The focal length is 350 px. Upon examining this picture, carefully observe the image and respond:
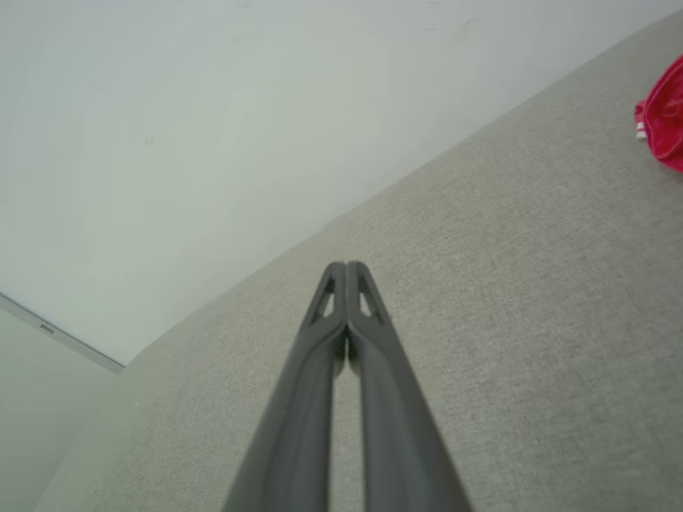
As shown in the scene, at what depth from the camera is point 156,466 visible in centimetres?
33.8

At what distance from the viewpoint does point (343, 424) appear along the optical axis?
0.22m

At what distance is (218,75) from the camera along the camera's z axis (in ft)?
1.84

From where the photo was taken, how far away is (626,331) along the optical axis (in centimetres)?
15.8

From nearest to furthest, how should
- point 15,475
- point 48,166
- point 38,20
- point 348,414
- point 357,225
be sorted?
point 348,414, point 357,225, point 38,20, point 48,166, point 15,475

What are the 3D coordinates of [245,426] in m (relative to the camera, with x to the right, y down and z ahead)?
(-0.080, 0.141, 0.288)

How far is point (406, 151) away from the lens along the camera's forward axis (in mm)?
604

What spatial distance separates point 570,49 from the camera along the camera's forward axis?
0.49 m

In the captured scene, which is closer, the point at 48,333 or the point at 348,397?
the point at 348,397

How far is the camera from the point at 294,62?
0.54m

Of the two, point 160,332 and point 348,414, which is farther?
point 160,332

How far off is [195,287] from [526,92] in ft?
2.60

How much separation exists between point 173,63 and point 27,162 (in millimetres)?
409

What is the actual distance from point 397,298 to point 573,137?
0.19 m

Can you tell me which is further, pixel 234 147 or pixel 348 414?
pixel 234 147

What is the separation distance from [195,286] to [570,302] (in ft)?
2.68

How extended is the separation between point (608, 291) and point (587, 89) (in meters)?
0.23

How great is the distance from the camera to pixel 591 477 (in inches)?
5.30

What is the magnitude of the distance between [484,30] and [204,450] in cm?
62.6

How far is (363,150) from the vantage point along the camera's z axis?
2.000 ft

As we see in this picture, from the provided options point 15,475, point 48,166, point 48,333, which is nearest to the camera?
point 48,166

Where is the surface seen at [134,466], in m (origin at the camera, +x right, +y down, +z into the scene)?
(-0.221, 0.226, 0.365)

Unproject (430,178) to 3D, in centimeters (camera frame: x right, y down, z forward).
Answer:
(9.9, -8.8, 38.7)
